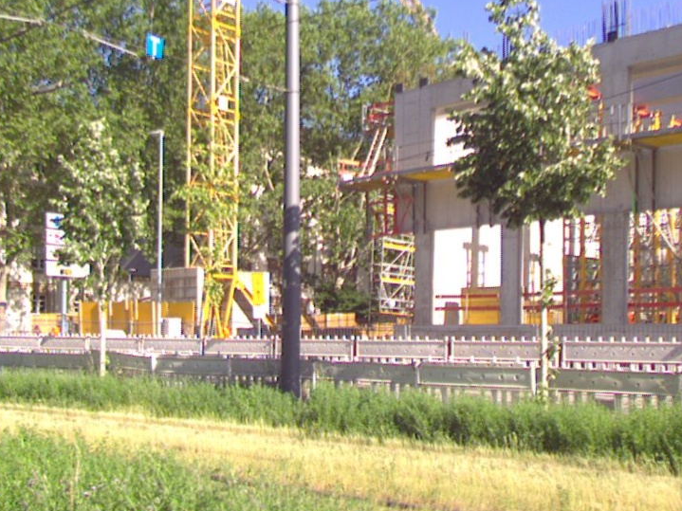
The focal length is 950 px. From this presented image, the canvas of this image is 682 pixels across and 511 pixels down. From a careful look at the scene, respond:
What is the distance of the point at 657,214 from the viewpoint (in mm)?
35653

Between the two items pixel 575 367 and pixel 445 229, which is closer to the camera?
pixel 575 367

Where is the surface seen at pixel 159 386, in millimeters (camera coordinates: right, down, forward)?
(-3206, 2237, 16399)

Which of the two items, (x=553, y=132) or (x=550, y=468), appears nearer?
(x=550, y=468)

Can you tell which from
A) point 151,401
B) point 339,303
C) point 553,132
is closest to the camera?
point 553,132

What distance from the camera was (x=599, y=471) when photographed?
10.1m

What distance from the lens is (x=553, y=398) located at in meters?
13.5

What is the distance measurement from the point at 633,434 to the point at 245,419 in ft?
20.1

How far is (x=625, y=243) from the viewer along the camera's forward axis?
1238 inches

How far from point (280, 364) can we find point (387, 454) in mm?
6067

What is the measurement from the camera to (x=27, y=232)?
175 ft

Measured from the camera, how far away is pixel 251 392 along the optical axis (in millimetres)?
16081

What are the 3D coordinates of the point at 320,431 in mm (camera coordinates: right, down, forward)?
(-320, 2462, 13458)

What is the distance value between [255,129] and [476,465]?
153ft

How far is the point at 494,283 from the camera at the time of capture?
42.6 meters

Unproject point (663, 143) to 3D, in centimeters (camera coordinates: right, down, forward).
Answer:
(992, -332, 3008)

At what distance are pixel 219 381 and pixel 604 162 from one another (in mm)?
7983

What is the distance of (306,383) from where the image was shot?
17275 mm

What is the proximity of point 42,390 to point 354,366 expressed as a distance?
6.25m

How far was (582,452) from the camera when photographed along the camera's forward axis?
11375 millimetres

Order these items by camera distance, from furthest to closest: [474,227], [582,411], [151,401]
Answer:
[474,227] → [151,401] → [582,411]

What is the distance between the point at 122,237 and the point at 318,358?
575 cm

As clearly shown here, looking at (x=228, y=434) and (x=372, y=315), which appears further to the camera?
(x=372, y=315)
